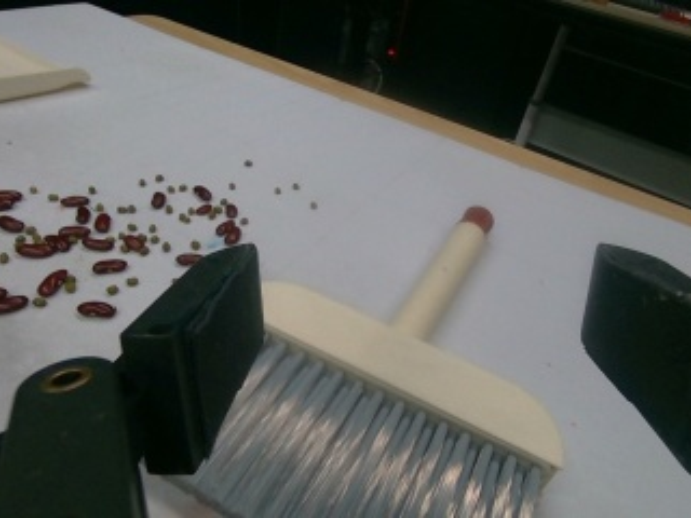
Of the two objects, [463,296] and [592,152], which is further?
[592,152]

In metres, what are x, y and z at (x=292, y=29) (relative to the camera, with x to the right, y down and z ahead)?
(-0.172, -0.765, 1.574)

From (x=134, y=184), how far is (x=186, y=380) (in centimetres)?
28.9

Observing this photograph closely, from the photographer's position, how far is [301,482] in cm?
17.4

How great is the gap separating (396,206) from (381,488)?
0.215 meters

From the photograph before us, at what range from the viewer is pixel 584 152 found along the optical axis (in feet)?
5.072

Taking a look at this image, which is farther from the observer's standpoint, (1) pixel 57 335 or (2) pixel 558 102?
(2) pixel 558 102

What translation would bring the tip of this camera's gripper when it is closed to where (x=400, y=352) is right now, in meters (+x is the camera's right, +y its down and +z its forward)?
(0.006, 0.036, 0.098)

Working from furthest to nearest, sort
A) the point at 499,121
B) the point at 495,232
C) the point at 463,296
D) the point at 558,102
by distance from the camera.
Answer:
the point at 499,121 > the point at 558,102 > the point at 495,232 > the point at 463,296

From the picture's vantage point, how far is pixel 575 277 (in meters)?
0.307

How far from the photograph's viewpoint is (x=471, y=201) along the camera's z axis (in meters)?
0.368

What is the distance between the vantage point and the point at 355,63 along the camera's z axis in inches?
74.83

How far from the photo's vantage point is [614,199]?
439 mm

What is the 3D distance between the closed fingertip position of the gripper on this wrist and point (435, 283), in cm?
16.4

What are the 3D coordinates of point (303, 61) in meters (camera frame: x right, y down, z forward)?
(-0.144, -0.698, 1.671)

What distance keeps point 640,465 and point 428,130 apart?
1.151 feet

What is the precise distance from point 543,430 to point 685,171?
5.293ft

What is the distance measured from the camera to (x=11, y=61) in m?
0.453

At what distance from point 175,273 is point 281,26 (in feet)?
4.923

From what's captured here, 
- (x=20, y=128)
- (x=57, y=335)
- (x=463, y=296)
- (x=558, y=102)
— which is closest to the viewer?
(x=57, y=335)

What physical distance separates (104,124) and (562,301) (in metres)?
0.366

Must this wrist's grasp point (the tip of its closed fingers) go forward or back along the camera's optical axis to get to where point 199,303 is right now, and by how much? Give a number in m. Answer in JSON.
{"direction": "back", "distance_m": 0.038}

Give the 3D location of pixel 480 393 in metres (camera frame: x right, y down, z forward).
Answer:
(0.058, 0.058, 0.197)

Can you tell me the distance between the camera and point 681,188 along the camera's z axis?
1428 millimetres

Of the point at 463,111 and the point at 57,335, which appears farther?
the point at 463,111

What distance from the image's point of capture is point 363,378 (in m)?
0.203

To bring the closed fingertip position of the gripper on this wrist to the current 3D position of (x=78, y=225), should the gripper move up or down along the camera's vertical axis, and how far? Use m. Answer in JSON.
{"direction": "up", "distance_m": 0.026}
